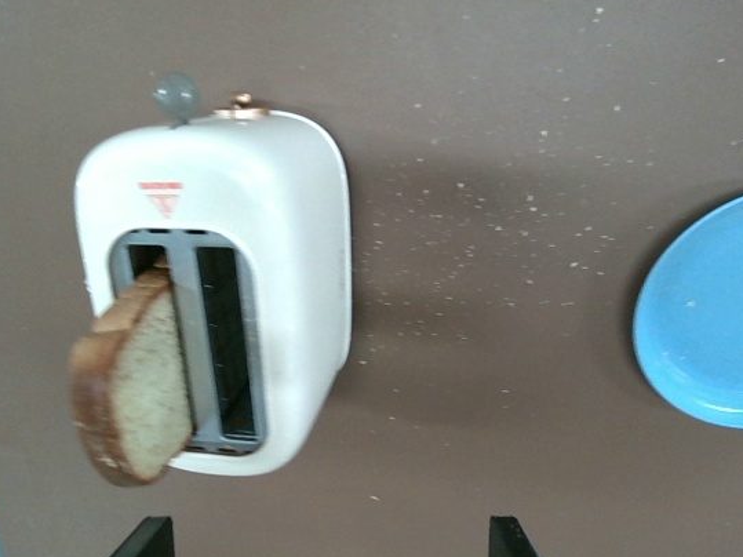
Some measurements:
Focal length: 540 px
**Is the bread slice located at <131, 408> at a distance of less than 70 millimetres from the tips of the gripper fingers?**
No.

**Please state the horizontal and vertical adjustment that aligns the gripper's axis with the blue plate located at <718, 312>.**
Right 286 millimetres, then up 50 millimetres.

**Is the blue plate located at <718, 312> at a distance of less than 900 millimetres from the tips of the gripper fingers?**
Yes.

